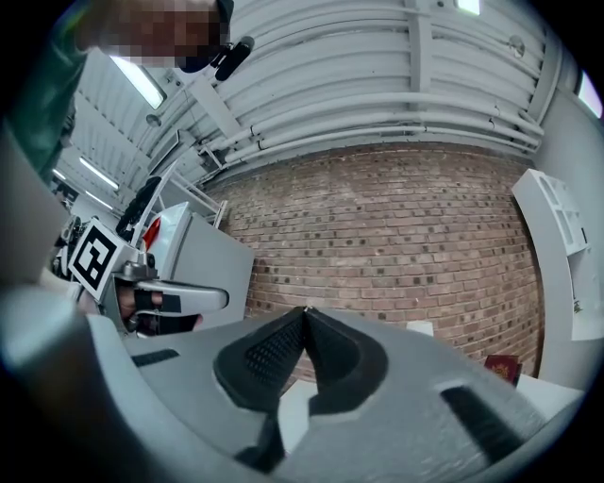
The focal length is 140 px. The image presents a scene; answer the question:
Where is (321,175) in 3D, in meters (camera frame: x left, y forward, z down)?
(-0.142, 1.142, -0.512)

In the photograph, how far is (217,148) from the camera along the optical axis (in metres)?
1.299

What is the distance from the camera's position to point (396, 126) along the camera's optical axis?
906 mm

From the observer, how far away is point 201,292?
13.2cm

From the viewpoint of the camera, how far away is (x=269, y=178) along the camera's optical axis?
4.459ft

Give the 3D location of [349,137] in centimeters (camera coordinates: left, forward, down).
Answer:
(-45.4, 123.1, -100.2)

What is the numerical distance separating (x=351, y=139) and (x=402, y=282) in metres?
1.342

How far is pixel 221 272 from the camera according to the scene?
2.166 feet

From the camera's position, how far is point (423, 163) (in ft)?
2.866

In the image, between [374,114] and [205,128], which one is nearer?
[374,114]

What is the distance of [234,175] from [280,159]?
67.6 centimetres

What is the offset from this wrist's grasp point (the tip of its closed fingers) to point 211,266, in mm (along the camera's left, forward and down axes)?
(436, 501, 90)

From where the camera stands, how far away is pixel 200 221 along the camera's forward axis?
557 millimetres

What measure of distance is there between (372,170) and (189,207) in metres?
1.202

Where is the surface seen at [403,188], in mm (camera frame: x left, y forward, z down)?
(-693, 855, -340)

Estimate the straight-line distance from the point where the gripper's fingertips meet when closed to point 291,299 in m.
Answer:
0.778

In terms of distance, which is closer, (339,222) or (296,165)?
(339,222)

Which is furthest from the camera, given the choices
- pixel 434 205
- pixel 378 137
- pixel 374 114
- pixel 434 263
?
pixel 378 137

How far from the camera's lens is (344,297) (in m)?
0.721

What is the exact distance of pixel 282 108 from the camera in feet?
3.897

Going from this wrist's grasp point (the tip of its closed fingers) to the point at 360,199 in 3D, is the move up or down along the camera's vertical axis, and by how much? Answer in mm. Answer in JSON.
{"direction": "up", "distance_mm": 310}

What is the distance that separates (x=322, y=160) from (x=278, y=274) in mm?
1056

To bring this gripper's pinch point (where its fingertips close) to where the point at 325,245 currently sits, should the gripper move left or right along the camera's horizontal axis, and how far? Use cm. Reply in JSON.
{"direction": "right", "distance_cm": 13.6}

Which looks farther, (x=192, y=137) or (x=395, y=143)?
(x=192, y=137)

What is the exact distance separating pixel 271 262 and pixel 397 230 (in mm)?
836

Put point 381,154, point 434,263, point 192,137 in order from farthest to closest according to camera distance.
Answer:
point 192,137, point 381,154, point 434,263

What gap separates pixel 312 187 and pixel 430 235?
35.29 inches
